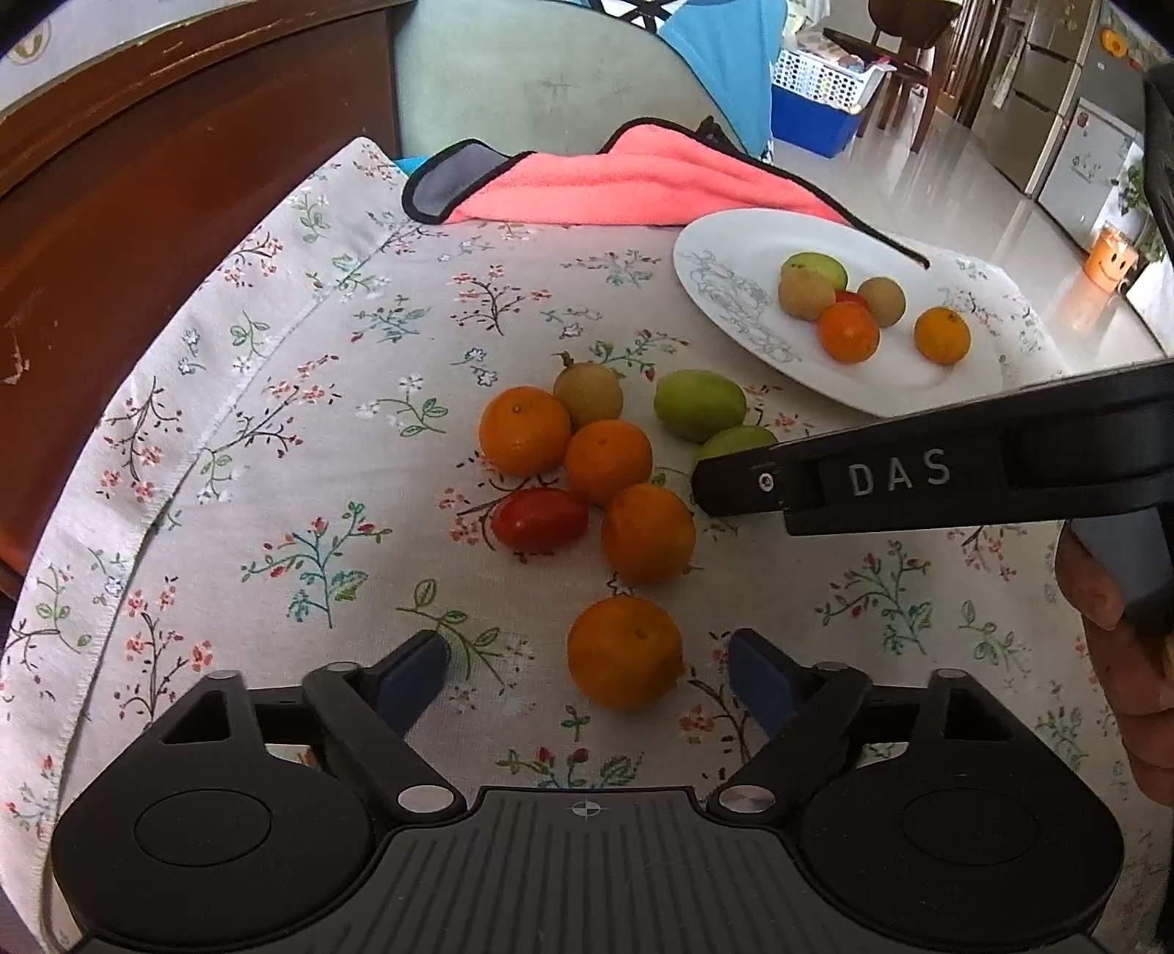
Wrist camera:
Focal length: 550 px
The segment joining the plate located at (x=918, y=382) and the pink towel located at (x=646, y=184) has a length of 20.9 cm.
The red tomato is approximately 2.2 cm in width.
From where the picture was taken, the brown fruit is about 19.9 cm away.
